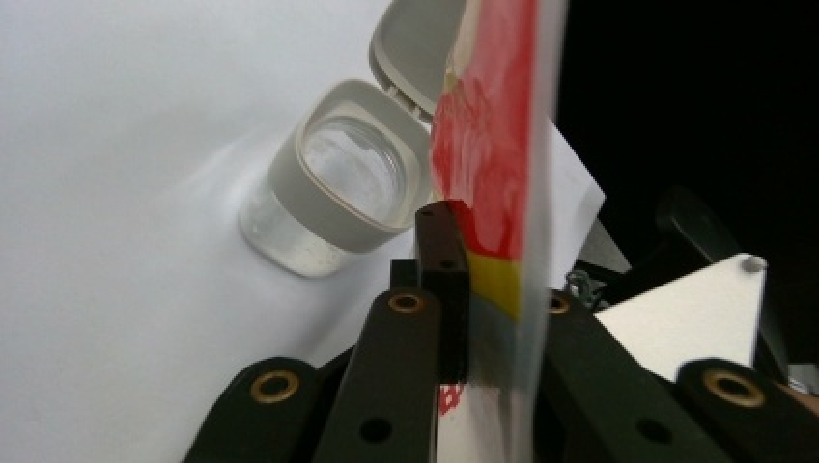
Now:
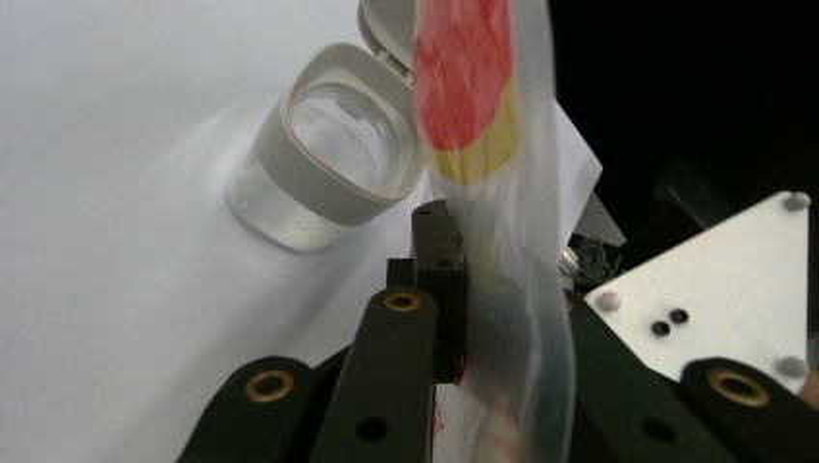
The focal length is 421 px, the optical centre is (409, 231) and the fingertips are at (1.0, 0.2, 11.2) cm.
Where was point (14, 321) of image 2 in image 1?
[31, 341]
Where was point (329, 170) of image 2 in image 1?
[337, 198]
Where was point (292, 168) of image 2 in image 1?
[302, 196]
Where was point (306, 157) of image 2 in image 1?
[316, 185]
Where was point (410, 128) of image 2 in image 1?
[417, 159]
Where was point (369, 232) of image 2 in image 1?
[376, 259]
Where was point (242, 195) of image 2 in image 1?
[253, 221]
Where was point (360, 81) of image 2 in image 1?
[370, 115]
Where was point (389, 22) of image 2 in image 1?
[398, 60]
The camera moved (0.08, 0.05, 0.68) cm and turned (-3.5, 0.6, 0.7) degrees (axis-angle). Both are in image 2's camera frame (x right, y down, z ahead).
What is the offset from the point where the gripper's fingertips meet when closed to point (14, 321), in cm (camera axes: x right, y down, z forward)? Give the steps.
Match in image 1: (31, 341)
Lens distortion: small
Without the rotation = (31, 341) rotated by (3.5, -0.6, -0.7) degrees = (30, 319)
Parallax in x = 30 - 14 = 16 px
Pixels from centre = 30 - 409 = -379 px
Depth = (focal length * move right - pixels from centre * move ahead) / parallax = (421 * 0.08 - (-379) * 0.68) / 16 = (33.68 - (-257.72)) / 16 = 291.4 / 16 = 18.2 cm
Right of the camera ≈ -17.3 cm
Down from the camera ≈ 3.9 cm
Offset = (right, down, depth) - fingertips = (-17.3, 3.9, 18.2) - (1.0, 0.2, 11.2) = (-18.3, 3.7, 7.0) cm
Would the fingertips close on that exact spot? no
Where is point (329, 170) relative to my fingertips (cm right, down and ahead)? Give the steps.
Match in image 1: (337, 198)
Lens distortion: small
Without the rotation = (337, 198) rotated by (3.5, -0.6, -0.7) degrees = (331, 173)
Parallax in y = 173 - 170 = 3 px, too small to triangulate
Depth by eye ≈ 17.8 cm
Right of the camera = (x - centre x) * depth / focal length = (329 - 409) * 17.8 / 421 = -3.4 cm
Down from the camera = (y - centre y) * depth / focal length = (170 - 231) * 17.8 / 421 = -2.6 cm
Offset = (right, down, depth) - fingertips = (-3.4, -2.6, 17.8) - (1.0, 0.2, 11.2) = (-4.4, -2.8, 6.6) cm
Would the fingertips close on that exact spot? no
